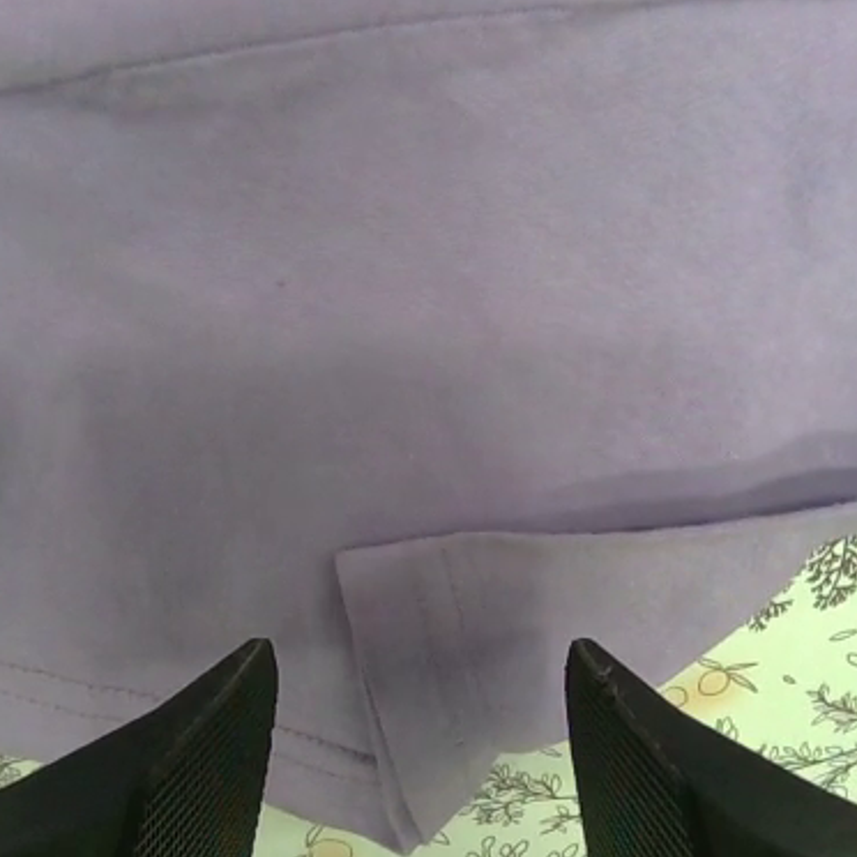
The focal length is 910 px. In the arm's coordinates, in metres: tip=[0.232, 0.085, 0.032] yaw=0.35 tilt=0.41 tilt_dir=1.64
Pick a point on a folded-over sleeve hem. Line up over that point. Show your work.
Folded-over sleeve hem: pixel (406, 604)
Spot straight below the gripper: (407, 600)
Gap right in the picture ≈ 0.000 m
Gap up in the picture ≈ -0.001 m
Picture right, in the arm's axes = (cos(yaw), sin(yaw)) = (cos(0.35), sin(0.35)) = (0.939, 0.343)
Picture up, in the arm's axes = (-sin(yaw), cos(yaw)) = (-0.343, 0.939)
Move = gap right · picture right + gap up · picture up = 0.000 · (0.939, 0.343) + (-0.001) · (-0.343, 0.939) = (0.000, -0.001) m
Goal = tip + move = (0.232, 0.085) + (0.000, -0.001) = (0.232, 0.084) m
Distance to move = √(0.000² + (-0.001)²) = 0.001 m
Lined up to begin with (within 0.02 m)? 0.001 < 0.02, so yes
